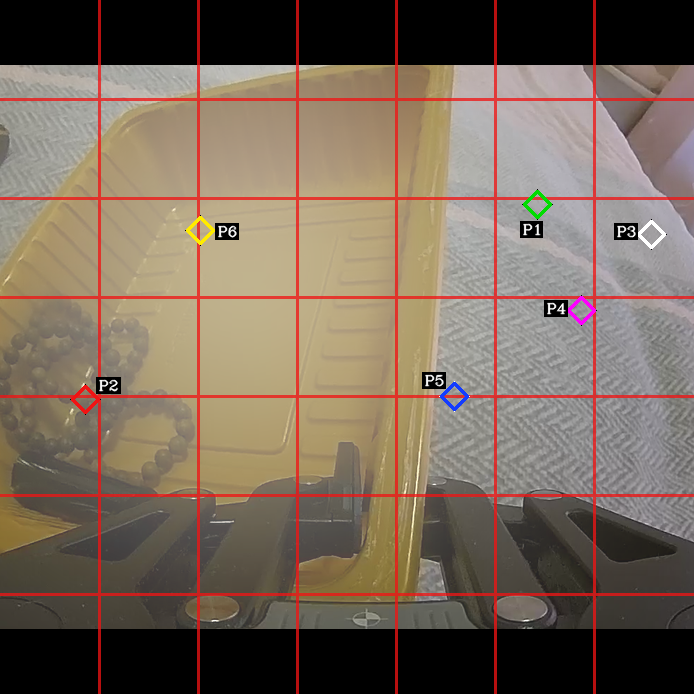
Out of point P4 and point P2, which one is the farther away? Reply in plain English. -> It's point P4.
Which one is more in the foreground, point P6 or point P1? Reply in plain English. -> I'd say point P6.
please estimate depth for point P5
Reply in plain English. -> Maybe 28.4 centimeters.
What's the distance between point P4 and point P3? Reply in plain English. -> Looks like 27.8 centimeters.
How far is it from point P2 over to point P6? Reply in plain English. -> Just about 12.6 centimeters.
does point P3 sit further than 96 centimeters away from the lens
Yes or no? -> No.
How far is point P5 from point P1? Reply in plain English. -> approx 28.0 centimeters
